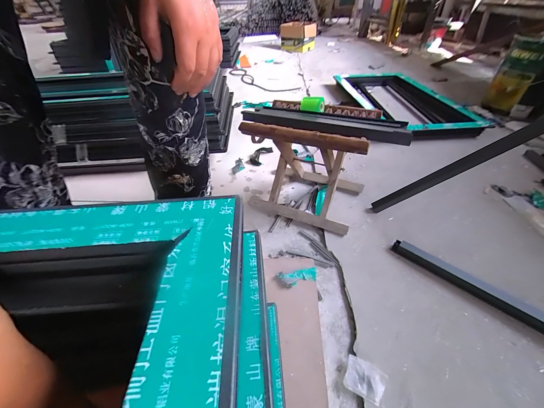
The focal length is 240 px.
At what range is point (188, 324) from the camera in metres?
0.126

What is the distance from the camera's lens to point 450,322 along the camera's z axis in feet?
1.597

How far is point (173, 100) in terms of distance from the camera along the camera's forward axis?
1.188ft

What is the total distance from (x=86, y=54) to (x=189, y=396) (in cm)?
226.9

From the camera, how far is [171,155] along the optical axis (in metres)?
0.446

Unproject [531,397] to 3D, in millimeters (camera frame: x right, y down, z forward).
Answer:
(438, 325, 400)

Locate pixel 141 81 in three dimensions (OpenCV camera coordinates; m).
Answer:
(-0.188, -0.177, 0.343)

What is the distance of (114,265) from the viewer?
0.202m

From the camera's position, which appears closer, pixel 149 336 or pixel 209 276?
pixel 149 336

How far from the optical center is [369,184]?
0.924 m

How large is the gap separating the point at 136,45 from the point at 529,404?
81.6 cm

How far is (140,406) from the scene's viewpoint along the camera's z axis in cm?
10.1

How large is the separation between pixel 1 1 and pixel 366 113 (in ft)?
2.327

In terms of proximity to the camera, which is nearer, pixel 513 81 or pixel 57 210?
pixel 57 210

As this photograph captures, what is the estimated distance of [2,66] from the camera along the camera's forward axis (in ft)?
1.129

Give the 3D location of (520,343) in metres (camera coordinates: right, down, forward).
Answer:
(0.481, 0.271, 0.459)

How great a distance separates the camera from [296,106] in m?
0.704

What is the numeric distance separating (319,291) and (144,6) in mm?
573

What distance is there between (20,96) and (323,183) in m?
0.741

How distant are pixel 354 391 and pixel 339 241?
1.088 feet

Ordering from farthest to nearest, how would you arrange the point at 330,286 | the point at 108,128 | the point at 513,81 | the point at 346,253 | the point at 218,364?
1. the point at 513,81
2. the point at 108,128
3. the point at 346,253
4. the point at 330,286
5. the point at 218,364

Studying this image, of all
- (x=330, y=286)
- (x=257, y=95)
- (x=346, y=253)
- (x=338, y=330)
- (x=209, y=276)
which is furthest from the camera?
(x=257, y=95)

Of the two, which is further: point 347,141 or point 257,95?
point 257,95
